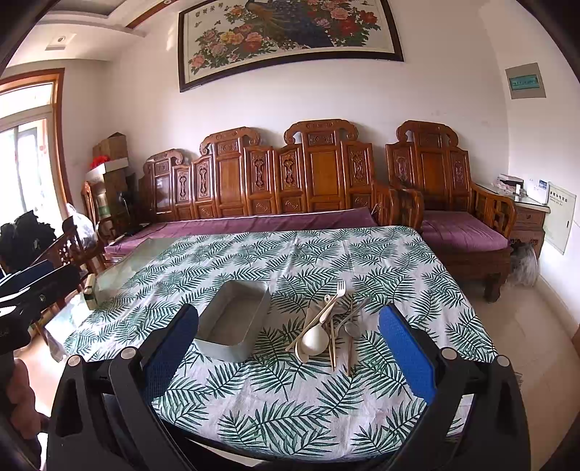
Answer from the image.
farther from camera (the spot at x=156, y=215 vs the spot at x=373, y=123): The spot at x=156, y=215.
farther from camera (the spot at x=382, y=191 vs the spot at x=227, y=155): The spot at x=227, y=155.
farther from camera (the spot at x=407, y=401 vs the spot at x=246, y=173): The spot at x=246, y=173.
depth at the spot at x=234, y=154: 157 cm.
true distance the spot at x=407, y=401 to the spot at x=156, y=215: 220 cm.
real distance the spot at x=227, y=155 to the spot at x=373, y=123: 112 cm.
